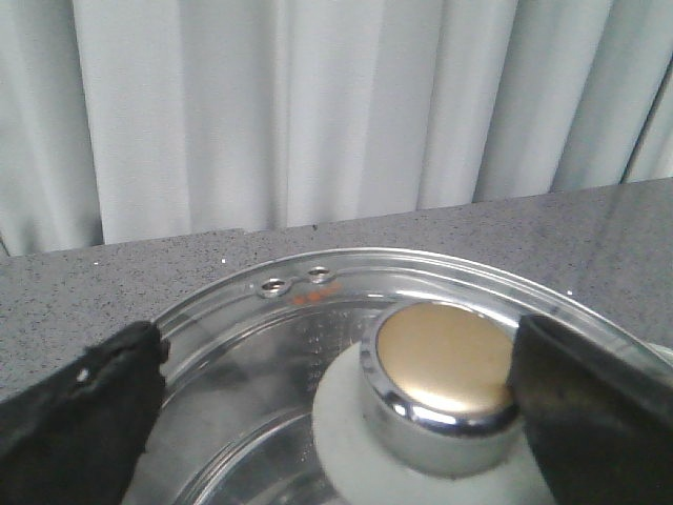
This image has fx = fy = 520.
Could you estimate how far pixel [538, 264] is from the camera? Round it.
about 51 centimeters
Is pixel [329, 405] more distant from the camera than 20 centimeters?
no
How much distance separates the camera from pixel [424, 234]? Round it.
about 54 centimeters
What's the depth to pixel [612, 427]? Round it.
about 8 centimeters
